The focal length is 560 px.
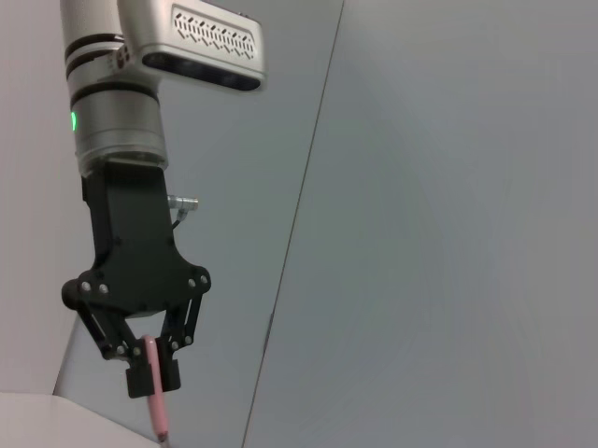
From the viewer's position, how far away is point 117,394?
2.648 feet

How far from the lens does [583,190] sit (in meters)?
0.545

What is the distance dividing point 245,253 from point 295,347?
15.1 centimetres

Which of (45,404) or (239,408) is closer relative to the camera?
(239,408)

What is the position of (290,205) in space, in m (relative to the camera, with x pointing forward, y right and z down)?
(0.733, -0.020, -0.025)

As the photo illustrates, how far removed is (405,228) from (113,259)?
40.4cm

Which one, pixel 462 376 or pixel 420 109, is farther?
pixel 420 109

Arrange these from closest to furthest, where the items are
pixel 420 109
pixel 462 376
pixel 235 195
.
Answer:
1. pixel 462 376
2. pixel 420 109
3. pixel 235 195

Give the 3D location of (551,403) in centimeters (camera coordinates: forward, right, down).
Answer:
(50.8, 21.9, 15.9)

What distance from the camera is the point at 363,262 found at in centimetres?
65.1

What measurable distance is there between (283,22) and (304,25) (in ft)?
0.134

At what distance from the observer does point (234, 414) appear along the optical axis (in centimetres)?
68.8

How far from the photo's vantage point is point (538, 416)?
51.0cm

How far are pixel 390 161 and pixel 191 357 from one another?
1.195ft

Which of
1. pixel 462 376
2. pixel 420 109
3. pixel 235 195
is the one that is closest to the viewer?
pixel 462 376

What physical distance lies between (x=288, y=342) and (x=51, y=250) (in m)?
0.410

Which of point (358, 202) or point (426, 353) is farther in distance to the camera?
point (358, 202)

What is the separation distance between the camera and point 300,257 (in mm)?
700

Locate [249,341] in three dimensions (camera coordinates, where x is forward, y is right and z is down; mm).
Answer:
(705, -69, 145)

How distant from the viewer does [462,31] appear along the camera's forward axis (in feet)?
2.205

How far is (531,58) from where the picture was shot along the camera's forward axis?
0.615m

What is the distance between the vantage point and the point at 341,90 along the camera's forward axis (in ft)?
2.442

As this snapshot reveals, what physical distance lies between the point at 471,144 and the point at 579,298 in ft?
0.650
